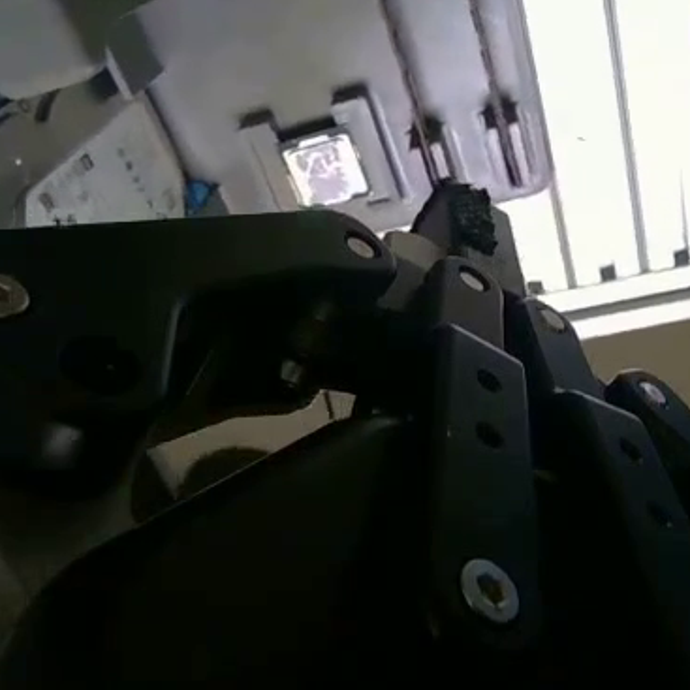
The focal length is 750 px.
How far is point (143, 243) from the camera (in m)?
0.087
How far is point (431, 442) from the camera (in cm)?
7.8
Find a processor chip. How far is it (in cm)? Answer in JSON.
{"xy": [328, 175], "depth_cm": 35.5}
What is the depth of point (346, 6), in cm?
32.4
